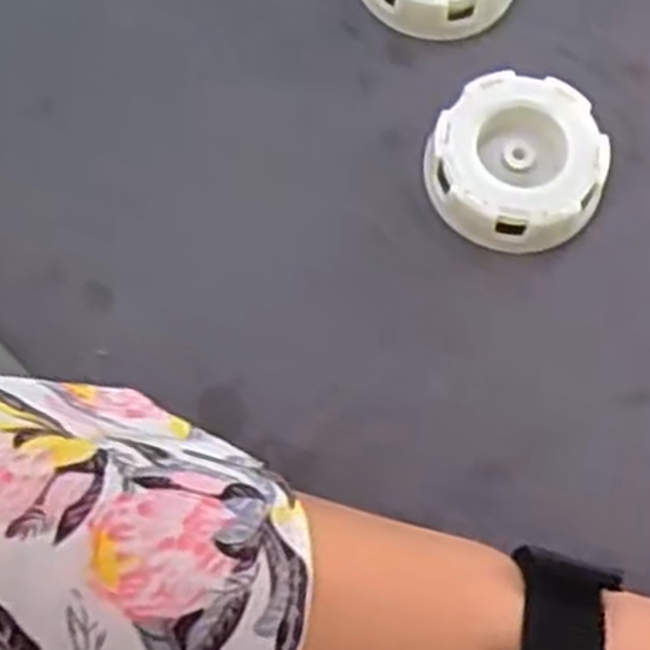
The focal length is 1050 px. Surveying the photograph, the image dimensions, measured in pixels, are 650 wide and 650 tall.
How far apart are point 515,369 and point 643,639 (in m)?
0.125

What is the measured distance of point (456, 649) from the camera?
10.15 inches

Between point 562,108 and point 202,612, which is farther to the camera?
point 562,108

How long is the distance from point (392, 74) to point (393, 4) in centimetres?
2.7

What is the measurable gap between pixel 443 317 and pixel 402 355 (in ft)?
0.071

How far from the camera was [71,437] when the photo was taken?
27.1 cm

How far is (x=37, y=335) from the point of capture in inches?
15.20

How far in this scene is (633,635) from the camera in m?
0.269

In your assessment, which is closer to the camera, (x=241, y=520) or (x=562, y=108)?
(x=241, y=520)

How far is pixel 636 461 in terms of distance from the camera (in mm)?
363

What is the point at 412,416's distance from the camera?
0.366m

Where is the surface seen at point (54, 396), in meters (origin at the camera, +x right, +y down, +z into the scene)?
(-0.078, 0.021, 0.304)

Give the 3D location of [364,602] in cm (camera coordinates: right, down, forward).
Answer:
(1.0, 6.8, 25.8)

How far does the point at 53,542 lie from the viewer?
0.248m

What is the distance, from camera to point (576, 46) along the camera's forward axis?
41.9 cm

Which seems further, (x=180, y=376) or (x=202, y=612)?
(x=180, y=376)

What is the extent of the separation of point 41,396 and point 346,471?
10.6 cm

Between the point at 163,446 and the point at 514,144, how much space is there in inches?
7.28

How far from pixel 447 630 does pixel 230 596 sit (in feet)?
0.177

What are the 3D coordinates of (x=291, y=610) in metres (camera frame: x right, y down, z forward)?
(-0.008, 0.070, 0.258)

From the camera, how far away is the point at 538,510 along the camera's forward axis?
352 mm
